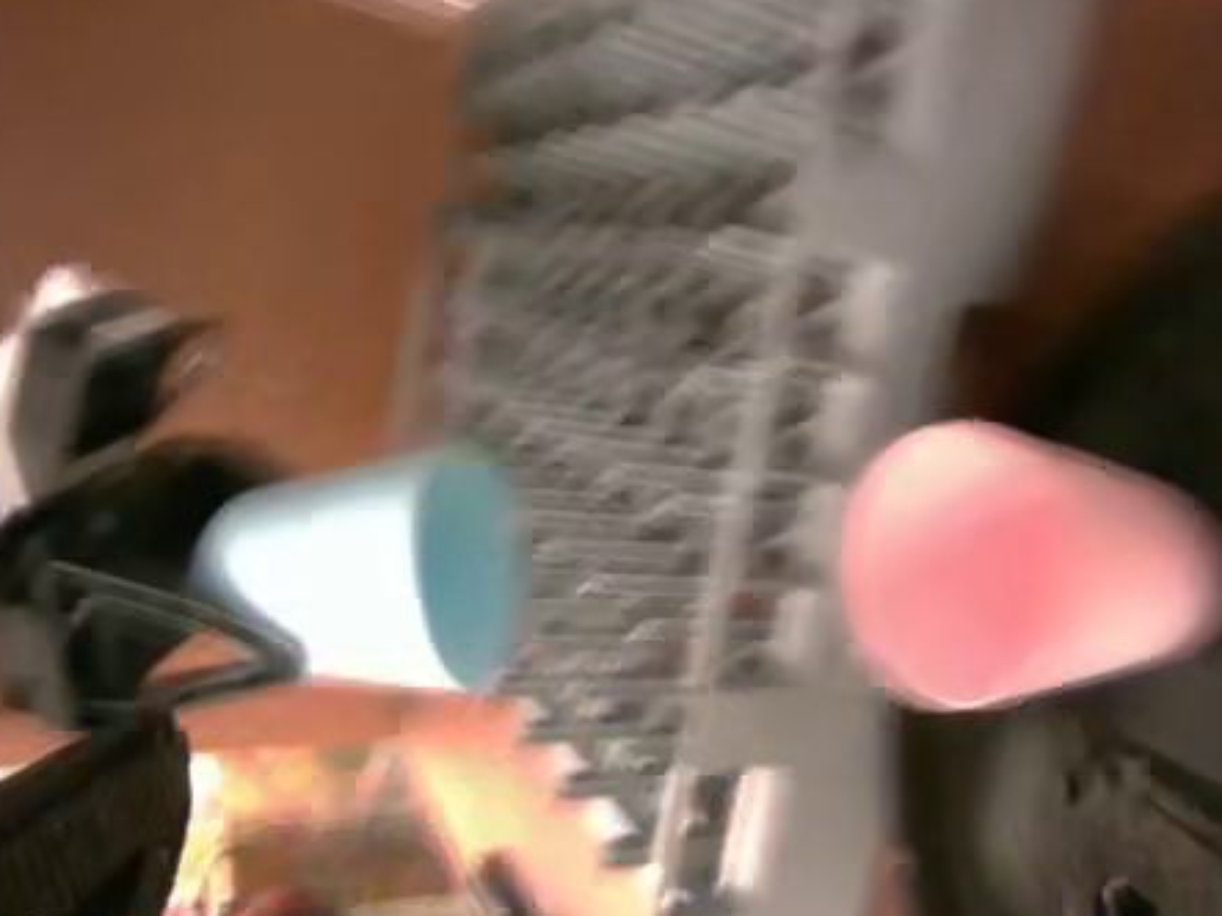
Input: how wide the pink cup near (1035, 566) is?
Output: 7.0 cm
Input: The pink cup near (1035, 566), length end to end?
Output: 10.2 cm
